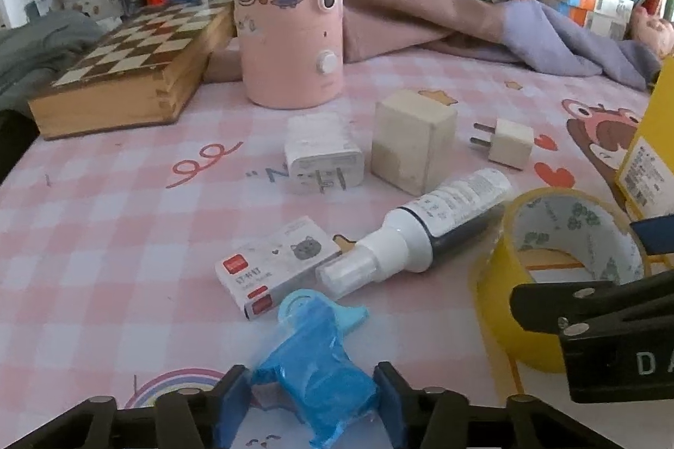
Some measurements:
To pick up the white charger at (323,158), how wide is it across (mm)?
43 mm
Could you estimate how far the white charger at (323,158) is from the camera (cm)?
22.5 cm
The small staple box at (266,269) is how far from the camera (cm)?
18.8 cm
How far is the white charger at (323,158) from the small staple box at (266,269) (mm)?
79 mm
